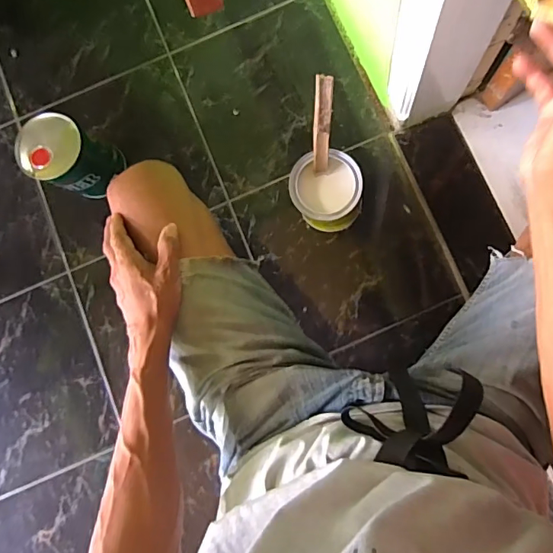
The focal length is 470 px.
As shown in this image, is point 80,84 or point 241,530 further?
point 80,84

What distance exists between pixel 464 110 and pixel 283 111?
0.308 m

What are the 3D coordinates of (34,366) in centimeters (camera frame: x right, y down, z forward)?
(-39.8, 14.2, 86.9)

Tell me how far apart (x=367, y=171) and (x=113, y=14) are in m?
0.551

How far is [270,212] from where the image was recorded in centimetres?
80.1

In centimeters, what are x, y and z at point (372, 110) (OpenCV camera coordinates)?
(16.9, -29.1, 77.7)

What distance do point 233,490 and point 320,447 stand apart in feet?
0.322

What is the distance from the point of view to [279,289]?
794 millimetres

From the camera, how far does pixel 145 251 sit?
569mm

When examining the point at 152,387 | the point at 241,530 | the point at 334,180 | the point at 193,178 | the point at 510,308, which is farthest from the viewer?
the point at 193,178

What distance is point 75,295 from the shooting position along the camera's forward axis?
85.2cm

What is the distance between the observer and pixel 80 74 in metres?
0.869

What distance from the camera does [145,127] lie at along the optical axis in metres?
0.836

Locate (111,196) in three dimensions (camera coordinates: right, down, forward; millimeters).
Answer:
(-201, -105, 605)

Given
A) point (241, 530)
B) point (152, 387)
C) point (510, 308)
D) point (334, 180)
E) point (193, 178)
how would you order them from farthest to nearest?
point (193, 178) > point (334, 180) > point (510, 308) > point (152, 387) > point (241, 530)

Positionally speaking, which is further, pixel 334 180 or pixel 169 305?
pixel 334 180

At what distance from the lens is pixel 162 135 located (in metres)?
0.831

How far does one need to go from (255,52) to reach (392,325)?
20.92 inches

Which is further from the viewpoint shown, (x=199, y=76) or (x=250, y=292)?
(x=199, y=76)

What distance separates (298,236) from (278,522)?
1.638 ft

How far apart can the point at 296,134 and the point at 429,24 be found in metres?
0.375

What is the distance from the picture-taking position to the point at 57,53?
87.5 cm

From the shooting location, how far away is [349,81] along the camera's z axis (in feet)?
2.570
